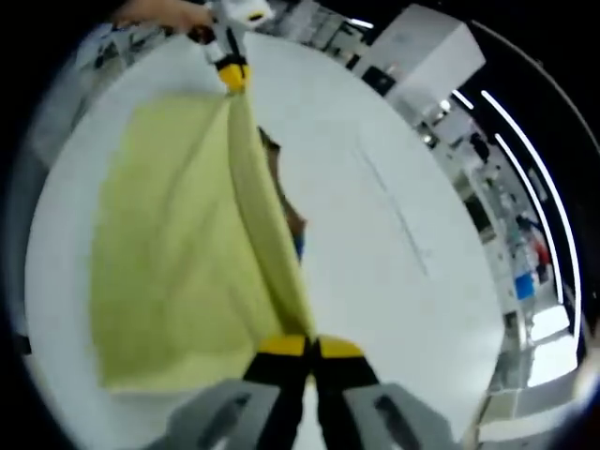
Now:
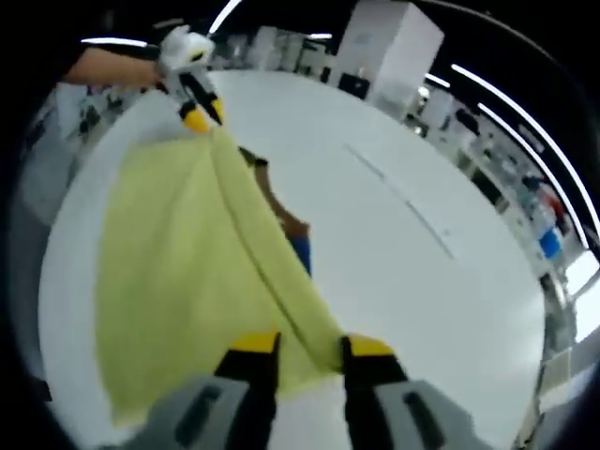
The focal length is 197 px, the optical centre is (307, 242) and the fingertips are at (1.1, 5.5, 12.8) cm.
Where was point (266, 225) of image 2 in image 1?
[271, 210]
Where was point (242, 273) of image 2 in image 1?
[240, 257]
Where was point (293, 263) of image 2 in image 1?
[291, 257]
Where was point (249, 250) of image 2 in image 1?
[250, 234]
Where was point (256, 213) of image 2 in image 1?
[262, 194]
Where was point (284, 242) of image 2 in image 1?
[286, 233]
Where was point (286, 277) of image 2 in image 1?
[281, 271]
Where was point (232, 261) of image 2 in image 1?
[234, 242]
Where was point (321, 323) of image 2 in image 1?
[305, 320]
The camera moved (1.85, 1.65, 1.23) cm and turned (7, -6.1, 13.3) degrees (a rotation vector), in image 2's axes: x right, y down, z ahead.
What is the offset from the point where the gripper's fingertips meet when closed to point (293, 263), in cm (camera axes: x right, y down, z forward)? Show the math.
Match in image 1: (291, 257)
Lens distortion: small
Without the rotation = (291, 257) rotated by (-7, 6.1, -13.3) degrees = (319, 282)
Disparity in x = 319 - 293 = 26 px
Pixels from centre = 319 - 307 = 12 px
Depth = (focal length × move right - pixels from centre × move ahead) / disparity = (197 × 1.85 - 12 × 1.23) / 26 = (364.45 - 14.76) / 26 = 349.69 / 26 = 13.4 cm
Right of the camera = (x - centre x) × depth / focal length = (293 - 307) × 13.4 / 197 = -1.0 cm
Down from the camera = (y - centre y) × depth / focal length = (263 - 242) × 13.4 / 197 = 1.4 cm
Offset = (right, down, depth) - fingertips = (-1.0, 1.4, 13.4) - (1.1, 5.5, 12.8) = (-2.1, -4.1, 0.6) cm
Between the fingers? no
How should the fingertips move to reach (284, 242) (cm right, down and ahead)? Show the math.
Match in image 1: (286, 233)
Lens distortion: small
Without the rotation = (286, 233) rotated by (-7, 6.1, -13.3) degrees = (308, 260)
Disparity in x = 308 - 284 = 24 px
Pixels from centre = 308 - 307 = 1 px
Depth = (focal length × move right - pixels from centre × move ahead) / disparity = (197 × 1.85 - 1 × 1.23) / 24 = (364.45 - 1.23) / 24 = 363.22 / 24 = 15.1 cm
Right of the camera = (x - centre x) × depth / focal length = (284 - 307) × 15.1 / 197 = -1.8 cm
Down from the camera = (y - centre y) × depth / focal length = (242 - 242) × 15.1 / 197 = 0.0 cm
Offset = (right, down, depth) - fingertips = (-1.8, 0.0, 15.1) - (1.1, 5.5, 12.8) = (-2.9, -5.5, 2.3) cm
Between the fingers? no
